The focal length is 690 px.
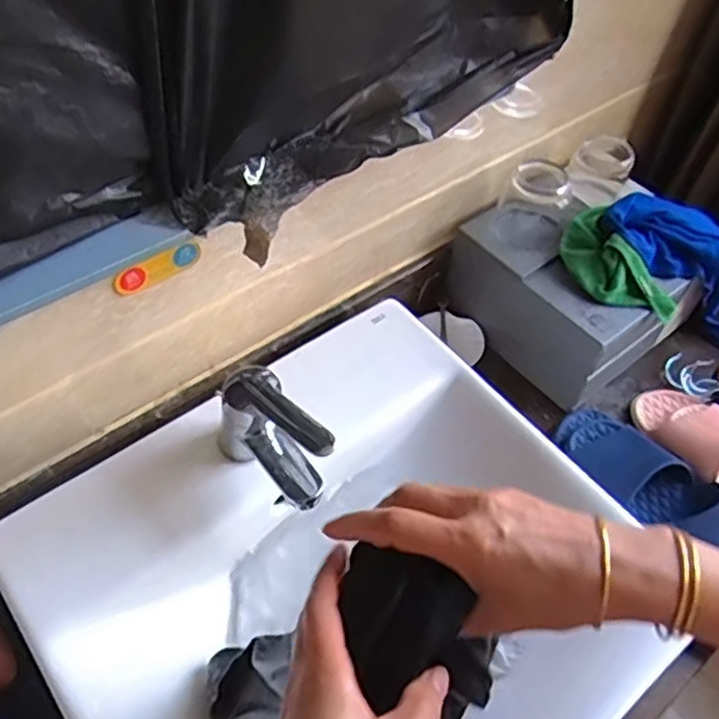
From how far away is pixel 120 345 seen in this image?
0.623 metres

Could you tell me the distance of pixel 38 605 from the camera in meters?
0.562

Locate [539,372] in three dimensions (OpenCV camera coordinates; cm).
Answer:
(22.1, 1.6, 84.3)

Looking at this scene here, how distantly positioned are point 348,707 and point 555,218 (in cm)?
66.8

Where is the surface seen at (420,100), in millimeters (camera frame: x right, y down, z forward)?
(51, -217, 578)

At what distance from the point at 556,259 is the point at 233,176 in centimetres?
42.9

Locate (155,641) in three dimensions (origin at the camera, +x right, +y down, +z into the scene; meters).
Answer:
(-0.171, 0.236, 0.575)

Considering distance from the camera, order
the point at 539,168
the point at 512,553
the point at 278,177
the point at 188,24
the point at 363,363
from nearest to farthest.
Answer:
the point at 512,553
the point at 188,24
the point at 278,177
the point at 363,363
the point at 539,168

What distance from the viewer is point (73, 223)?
48.3 cm

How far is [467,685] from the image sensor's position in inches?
15.32

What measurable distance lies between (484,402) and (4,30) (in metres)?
0.488

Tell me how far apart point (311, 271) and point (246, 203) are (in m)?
0.192

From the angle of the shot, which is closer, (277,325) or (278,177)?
(278,177)

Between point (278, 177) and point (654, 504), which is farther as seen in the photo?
point (654, 504)

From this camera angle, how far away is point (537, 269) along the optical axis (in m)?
0.793

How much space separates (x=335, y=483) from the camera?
0.697 metres

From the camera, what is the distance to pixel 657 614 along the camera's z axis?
12.06 inches

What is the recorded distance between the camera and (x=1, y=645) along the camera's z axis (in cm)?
59.8

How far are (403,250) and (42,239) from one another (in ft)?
1.441

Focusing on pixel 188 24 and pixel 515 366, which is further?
pixel 515 366

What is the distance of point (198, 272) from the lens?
2.036 feet

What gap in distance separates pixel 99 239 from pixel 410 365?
12.86 inches

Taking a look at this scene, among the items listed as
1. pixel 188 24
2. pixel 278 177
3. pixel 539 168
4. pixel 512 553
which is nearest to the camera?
pixel 512 553
